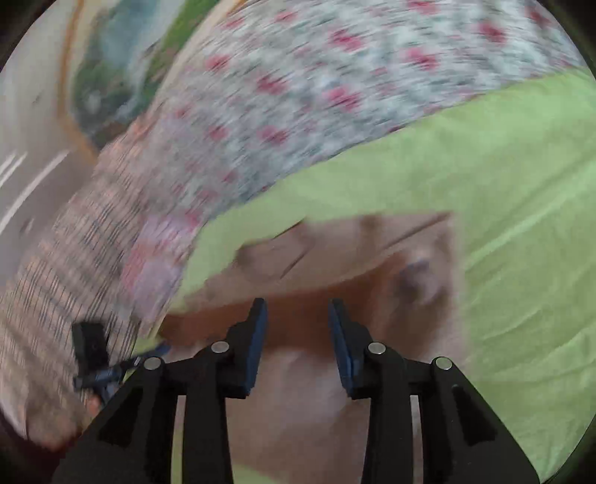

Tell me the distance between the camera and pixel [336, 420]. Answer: The depth at pixel [336, 420] is 14.3 cm.
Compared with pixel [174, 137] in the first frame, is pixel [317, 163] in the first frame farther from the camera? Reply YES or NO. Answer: NO
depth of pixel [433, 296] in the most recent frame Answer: Measured from the camera, pixel [433, 296] in the most recent frame is 14.6 cm away.
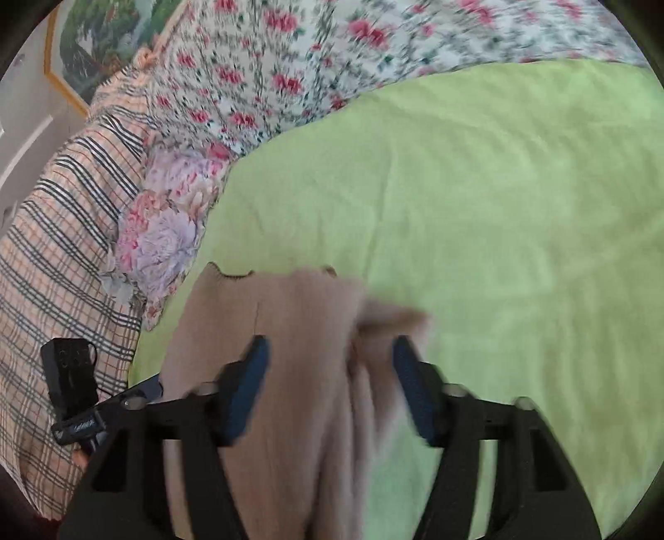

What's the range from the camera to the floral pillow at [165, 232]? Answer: The image puts the floral pillow at [165, 232] at a depth of 45.7 cm.
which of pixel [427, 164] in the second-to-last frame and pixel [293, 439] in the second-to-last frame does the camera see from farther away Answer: Depth comparison of pixel [427, 164] in the second-to-last frame and pixel [293, 439] in the second-to-last frame: the farther is pixel [427, 164] in the second-to-last frame.
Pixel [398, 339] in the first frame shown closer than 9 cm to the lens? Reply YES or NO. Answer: NO
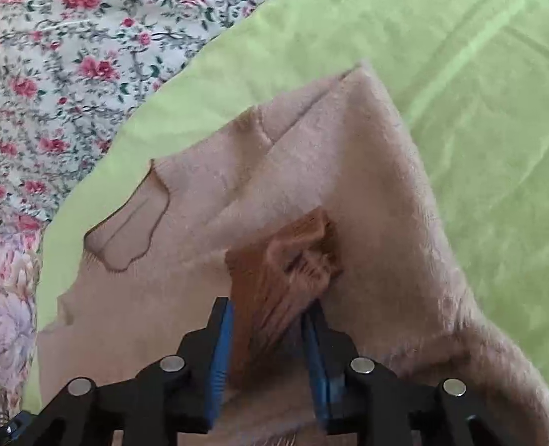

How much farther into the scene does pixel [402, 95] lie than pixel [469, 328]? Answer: Along the viewing axis, pixel [402, 95] lies beyond pixel [469, 328] by 7.8 cm.
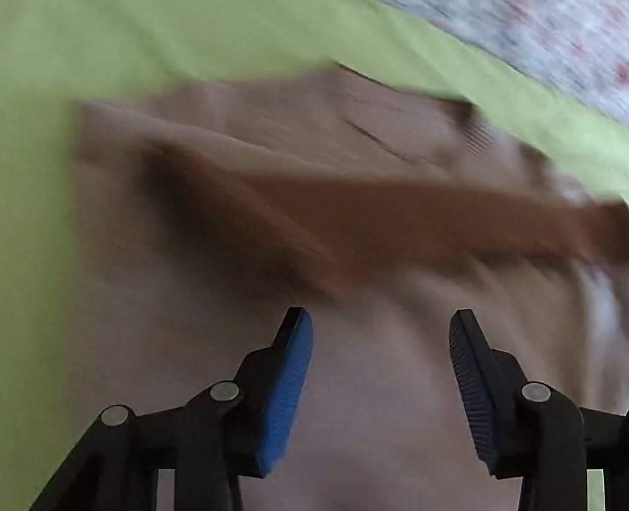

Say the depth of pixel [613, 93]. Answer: Pixel [613, 93] sits 50.9 cm from the camera.
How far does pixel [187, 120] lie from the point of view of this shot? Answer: Pixel [187, 120] sits 23.3 cm from the camera.
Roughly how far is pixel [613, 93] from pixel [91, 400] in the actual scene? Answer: Measured in 3D, the distance from pixel [613, 93] to pixel [91, 400] is 82.8 cm.
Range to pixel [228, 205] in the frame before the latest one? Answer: From the lens, pixel [228, 205] in the frame before the latest one is about 20.0 cm away.
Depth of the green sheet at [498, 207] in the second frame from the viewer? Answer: The image puts the green sheet at [498, 207] in the second frame at a depth of 16.2 cm.
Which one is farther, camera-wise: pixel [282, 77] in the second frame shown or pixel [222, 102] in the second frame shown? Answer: When pixel [282, 77] in the second frame shown and pixel [222, 102] in the second frame shown are compared by camera distance, the farther is pixel [222, 102] in the second frame shown.
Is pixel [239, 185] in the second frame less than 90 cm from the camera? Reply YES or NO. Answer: YES
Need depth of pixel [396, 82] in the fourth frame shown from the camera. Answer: From the look of it, pixel [396, 82] in the fourth frame shown is 33.0 cm from the camera.
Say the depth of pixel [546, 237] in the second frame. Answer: In camera coordinates, pixel [546, 237] in the second frame has a depth of 13.2 cm.
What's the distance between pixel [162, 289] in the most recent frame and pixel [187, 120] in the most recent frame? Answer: The vector from pixel [162, 289] in the most recent frame to pixel [187, 120] in the most recent frame has a length of 11.6 cm.
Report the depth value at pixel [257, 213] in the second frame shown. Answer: The distance between the camera and pixel [257, 213] in the second frame shown comes out to 34.7 cm.
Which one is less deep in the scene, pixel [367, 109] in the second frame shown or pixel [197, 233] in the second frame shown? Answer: Checking pixel [367, 109] in the second frame shown against pixel [197, 233] in the second frame shown, the one with less depth is pixel [367, 109] in the second frame shown.
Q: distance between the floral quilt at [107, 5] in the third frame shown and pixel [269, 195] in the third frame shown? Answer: The distance separating the floral quilt at [107, 5] in the third frame shown and pixel [269, 195] in the third frame shown is roughly 29.9 cm.
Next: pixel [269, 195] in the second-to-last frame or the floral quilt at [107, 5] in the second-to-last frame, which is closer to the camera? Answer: Of the floral quilt at [107, 5] in the second-to-last frame and pixel [269, 195] in the second-to-last frame, the one nearer the lens is pixel [269, 195] in the second-to-last frame.
